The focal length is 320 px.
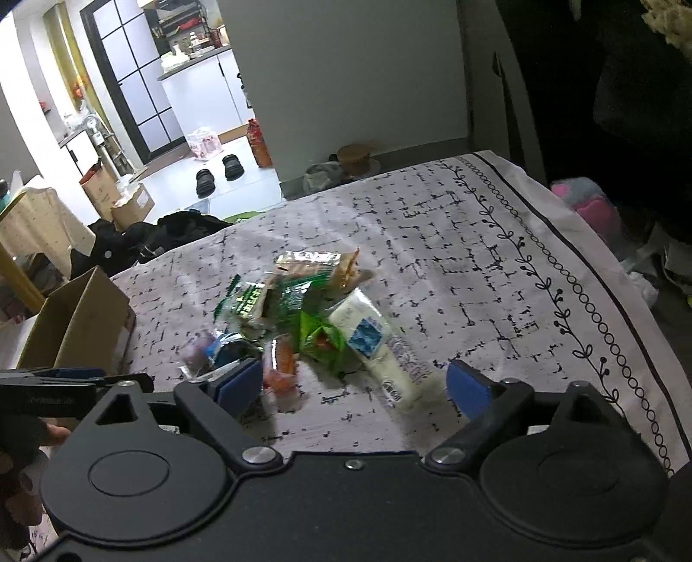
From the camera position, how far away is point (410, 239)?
347 mm

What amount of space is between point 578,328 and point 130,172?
3.439 m

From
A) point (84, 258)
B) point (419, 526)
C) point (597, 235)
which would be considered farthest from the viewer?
point (84, 258)

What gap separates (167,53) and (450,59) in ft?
7.294

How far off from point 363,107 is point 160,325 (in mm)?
1190

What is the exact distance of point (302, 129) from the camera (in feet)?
4.034

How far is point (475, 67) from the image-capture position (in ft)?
3.432

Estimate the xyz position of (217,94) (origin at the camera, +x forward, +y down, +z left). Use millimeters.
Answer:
(1965, -1430, 1038)

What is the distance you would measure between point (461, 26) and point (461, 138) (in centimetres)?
55.5

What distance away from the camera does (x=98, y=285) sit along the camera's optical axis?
12.87 inches

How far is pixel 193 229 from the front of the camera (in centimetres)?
109.1

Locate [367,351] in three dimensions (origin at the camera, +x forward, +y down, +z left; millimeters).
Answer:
(258, 54, -10)

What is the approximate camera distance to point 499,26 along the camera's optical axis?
0.259 m

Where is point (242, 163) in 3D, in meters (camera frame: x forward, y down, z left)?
(1.824, -0.753, 0.698)

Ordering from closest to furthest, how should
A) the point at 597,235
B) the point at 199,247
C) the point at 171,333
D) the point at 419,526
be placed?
the point at 419,526 → the point at 597,235 → the point at 171,333 → the point at 199,247

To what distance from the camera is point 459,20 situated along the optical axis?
95.2 centimetres

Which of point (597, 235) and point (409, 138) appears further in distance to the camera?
point (409, 138)

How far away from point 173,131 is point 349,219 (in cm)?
301.8

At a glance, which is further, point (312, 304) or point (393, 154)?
point (393, 154)

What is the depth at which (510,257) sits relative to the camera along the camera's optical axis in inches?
12.00

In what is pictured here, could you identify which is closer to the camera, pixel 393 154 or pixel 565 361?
pixel 565 361

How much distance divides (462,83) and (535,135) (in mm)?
1158

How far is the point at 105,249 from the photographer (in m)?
1.158
